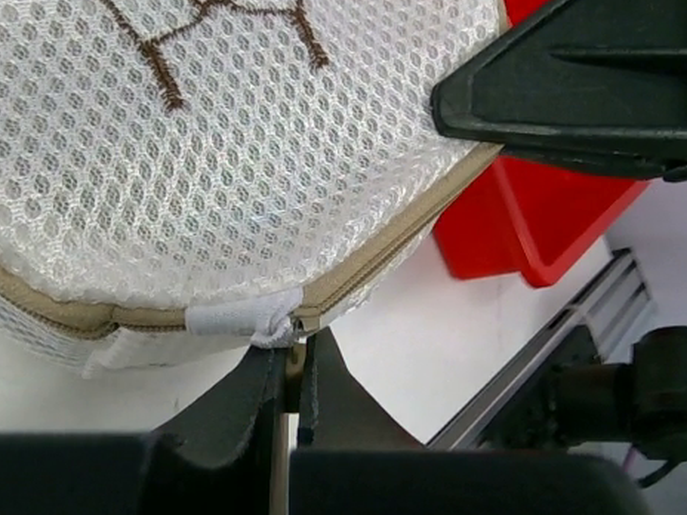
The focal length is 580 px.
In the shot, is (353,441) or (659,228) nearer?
(353,441)

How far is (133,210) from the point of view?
0.119 meters

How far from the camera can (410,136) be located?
14.4 cm

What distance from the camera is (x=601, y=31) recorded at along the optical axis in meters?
0.155

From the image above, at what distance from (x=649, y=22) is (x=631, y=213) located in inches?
23.16

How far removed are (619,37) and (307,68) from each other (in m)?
0.087

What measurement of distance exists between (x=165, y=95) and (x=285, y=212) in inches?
1.44

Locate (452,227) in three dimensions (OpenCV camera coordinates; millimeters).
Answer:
(79, -22, 422)

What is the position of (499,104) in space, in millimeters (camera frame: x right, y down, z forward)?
(40, -40, 149)

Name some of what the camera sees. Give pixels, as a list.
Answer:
- tan zipper band (15,292)

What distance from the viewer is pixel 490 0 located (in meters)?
0.156

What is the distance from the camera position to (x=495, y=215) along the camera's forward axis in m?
0.385

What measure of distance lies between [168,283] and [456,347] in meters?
0.347

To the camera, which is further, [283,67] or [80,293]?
[283,67]

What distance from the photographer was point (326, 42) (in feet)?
0.455

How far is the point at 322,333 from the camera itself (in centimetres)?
12.9

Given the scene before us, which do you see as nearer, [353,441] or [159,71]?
[353,441]

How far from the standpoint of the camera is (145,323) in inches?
4.50
